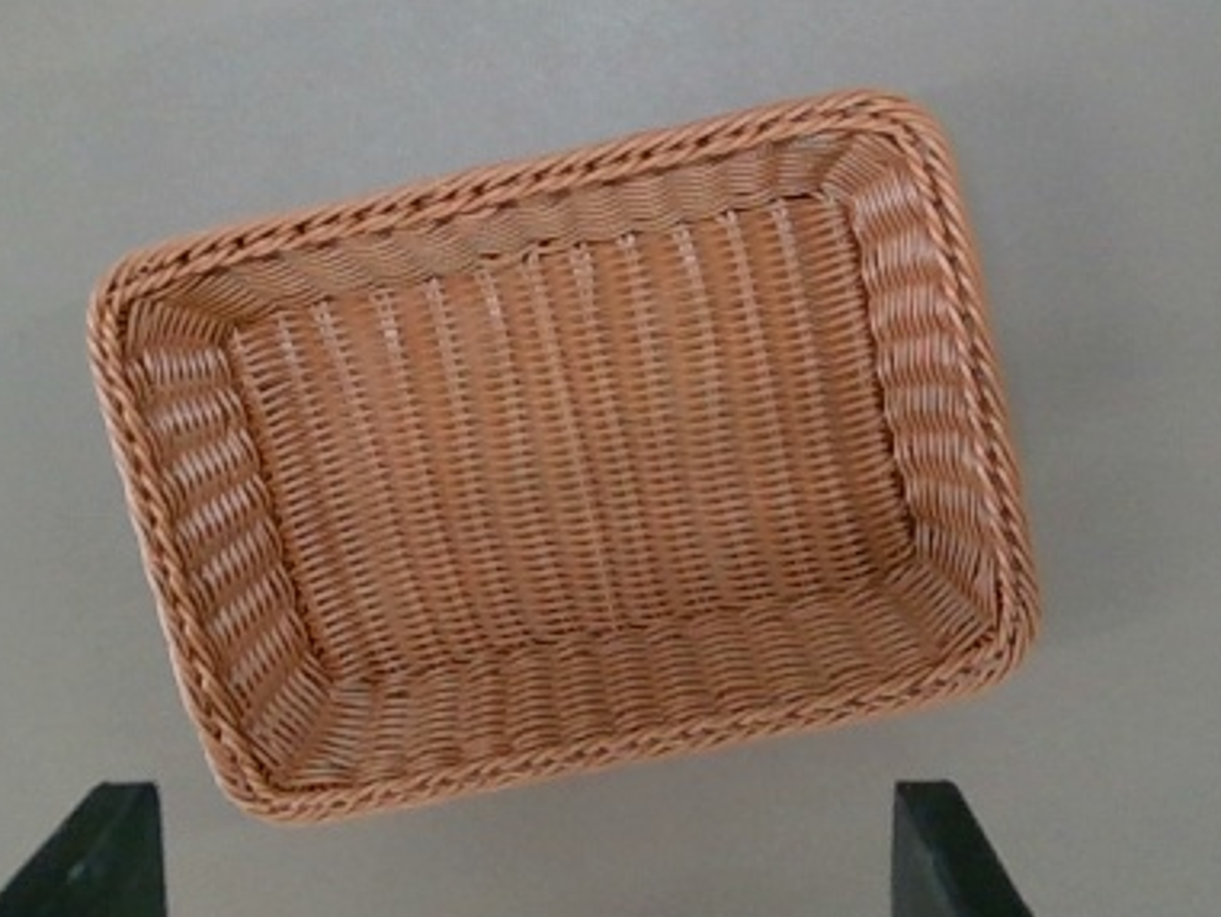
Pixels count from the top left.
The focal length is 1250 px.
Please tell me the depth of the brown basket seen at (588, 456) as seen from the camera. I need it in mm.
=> 542
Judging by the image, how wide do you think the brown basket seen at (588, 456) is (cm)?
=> 23.7
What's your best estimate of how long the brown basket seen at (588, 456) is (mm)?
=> 340
